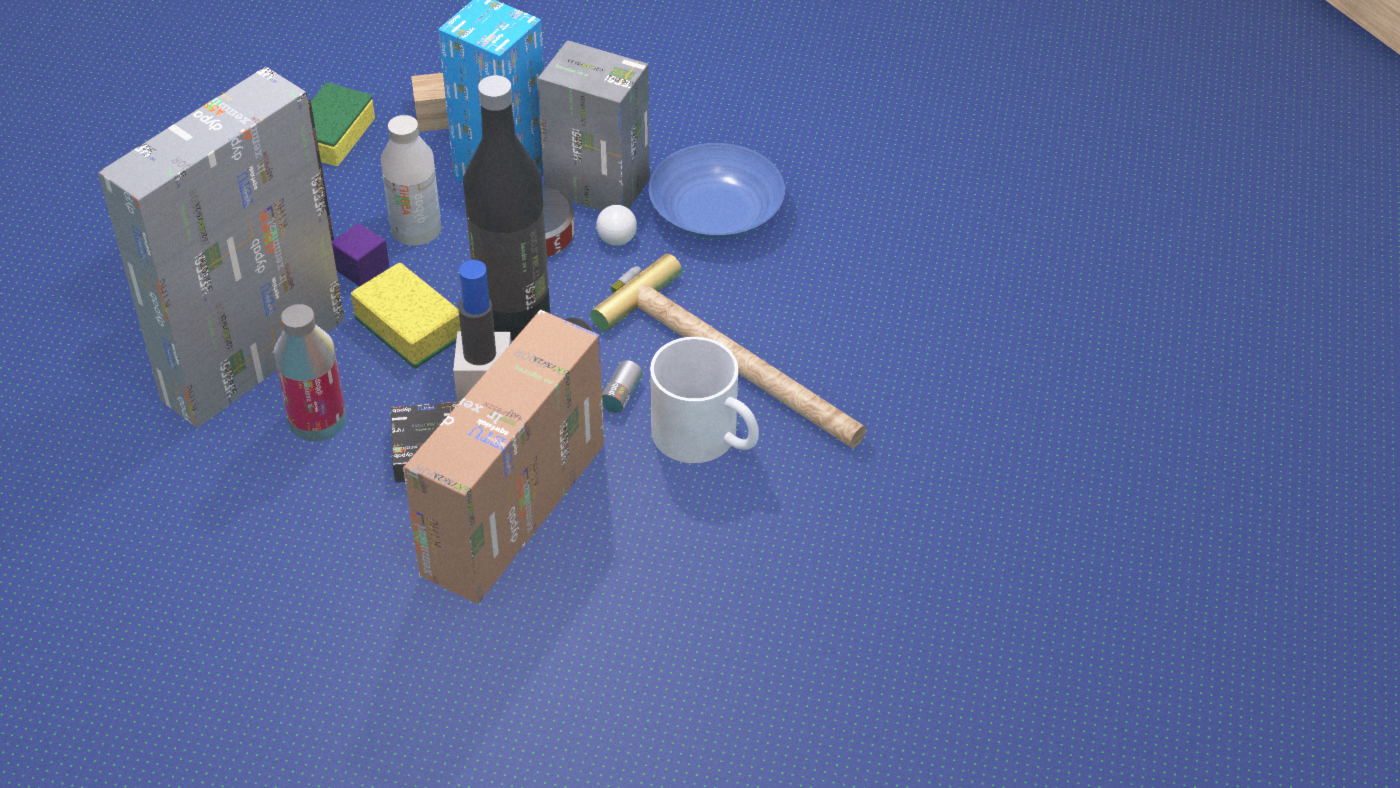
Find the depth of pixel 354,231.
roughly 2.2 m
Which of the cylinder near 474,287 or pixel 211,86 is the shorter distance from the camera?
the cylinder near 474,287
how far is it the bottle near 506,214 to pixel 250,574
roughly 0.4 m
